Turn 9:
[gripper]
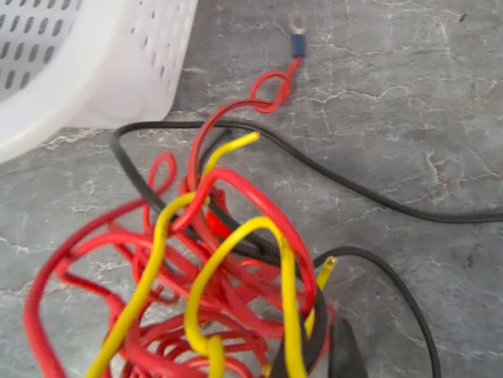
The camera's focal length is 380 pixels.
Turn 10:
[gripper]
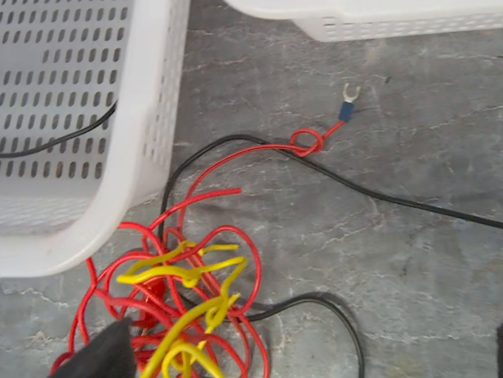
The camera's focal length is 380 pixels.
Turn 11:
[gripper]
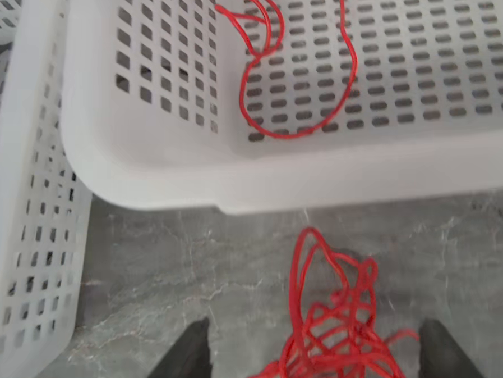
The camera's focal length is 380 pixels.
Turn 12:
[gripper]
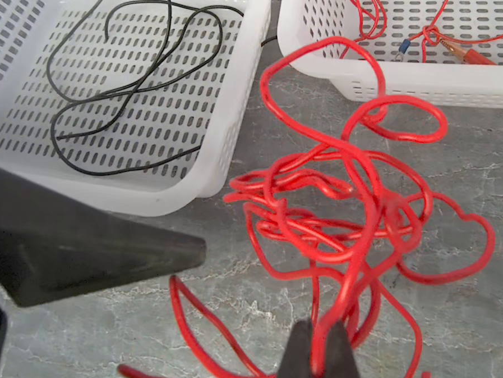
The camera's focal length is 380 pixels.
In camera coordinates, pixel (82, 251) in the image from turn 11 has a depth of 24.9 centimeters.
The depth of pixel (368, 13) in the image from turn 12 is 34.1 centimeters.
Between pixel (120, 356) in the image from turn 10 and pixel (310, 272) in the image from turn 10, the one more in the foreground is pixel (120, 356) in the image from turn 10.
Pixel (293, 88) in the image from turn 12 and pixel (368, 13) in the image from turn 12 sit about 10.3 centimeters from each other.
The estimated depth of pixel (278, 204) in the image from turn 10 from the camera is 24.7 centimeters.
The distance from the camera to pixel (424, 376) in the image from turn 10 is 21.4 centimeters.
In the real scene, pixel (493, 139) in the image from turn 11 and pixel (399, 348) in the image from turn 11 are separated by 13.3 centimeters, point to point.
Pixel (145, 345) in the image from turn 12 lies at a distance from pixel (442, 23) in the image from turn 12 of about 36.4 centimeters.
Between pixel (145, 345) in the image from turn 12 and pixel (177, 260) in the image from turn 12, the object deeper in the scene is pixel (145, 345) in the image from turn 12.
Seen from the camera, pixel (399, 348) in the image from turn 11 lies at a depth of 20.9 centimeters.
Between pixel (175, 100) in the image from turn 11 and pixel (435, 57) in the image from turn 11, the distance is 15.9 centimeters.
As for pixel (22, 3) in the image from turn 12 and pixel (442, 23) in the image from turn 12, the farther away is pixel (22, 3) in the image from turn 12.
